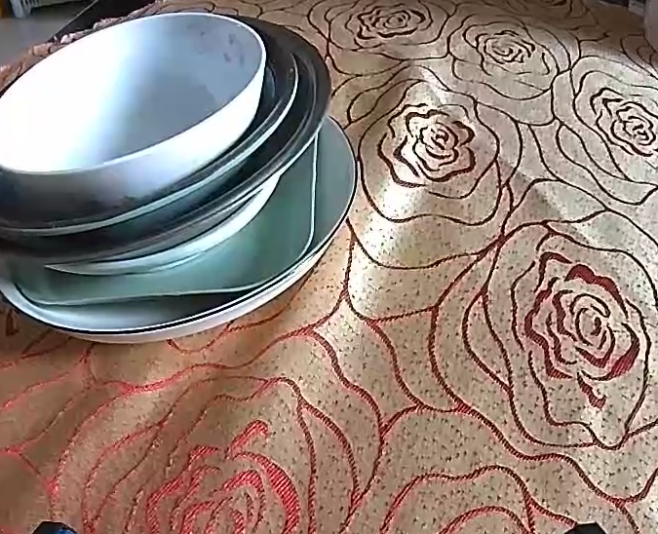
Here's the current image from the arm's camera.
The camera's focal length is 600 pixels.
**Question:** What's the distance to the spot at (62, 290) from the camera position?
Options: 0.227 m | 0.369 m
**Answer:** 0.227 m

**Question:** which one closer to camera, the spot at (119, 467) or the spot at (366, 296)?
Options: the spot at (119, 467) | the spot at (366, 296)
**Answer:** the spot at (119, 467)

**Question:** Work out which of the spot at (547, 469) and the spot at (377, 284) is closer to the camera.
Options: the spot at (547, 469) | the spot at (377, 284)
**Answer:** the spot at (547, 469)

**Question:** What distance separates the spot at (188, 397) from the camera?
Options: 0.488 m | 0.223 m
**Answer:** 0.223 m

